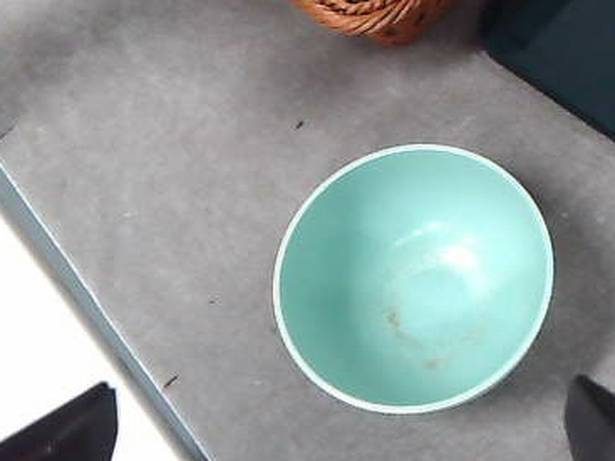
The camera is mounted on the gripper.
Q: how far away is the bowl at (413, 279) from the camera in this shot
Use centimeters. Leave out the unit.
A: 36.8
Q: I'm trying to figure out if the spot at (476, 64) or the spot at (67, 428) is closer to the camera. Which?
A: spot at (67, 428)
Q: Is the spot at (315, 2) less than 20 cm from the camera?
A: no
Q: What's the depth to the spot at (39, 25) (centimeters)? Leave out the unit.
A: 54.1
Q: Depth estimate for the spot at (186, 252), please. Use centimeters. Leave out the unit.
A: 42.4
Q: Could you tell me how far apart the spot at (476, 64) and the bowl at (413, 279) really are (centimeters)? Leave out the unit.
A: 12.9
